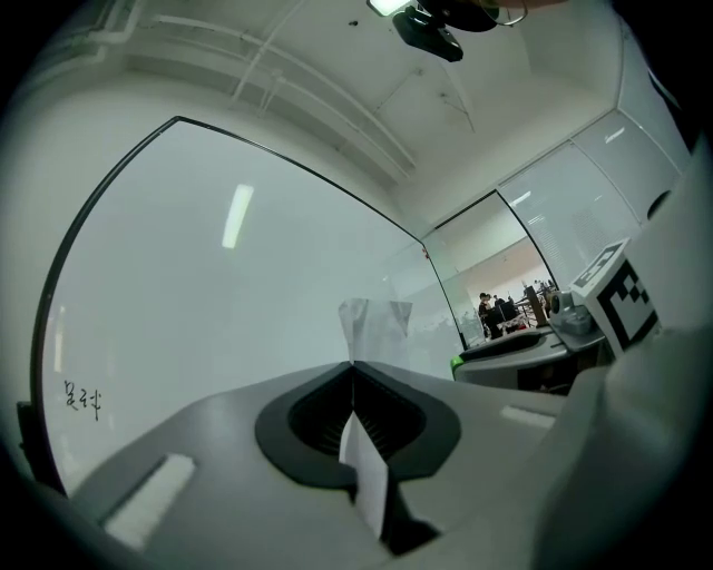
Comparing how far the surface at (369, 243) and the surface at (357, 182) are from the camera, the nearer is the surface at (369, 243).
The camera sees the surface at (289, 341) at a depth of twenty-one centimetres.
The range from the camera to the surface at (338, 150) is one hundred ninety-nine centimetres.
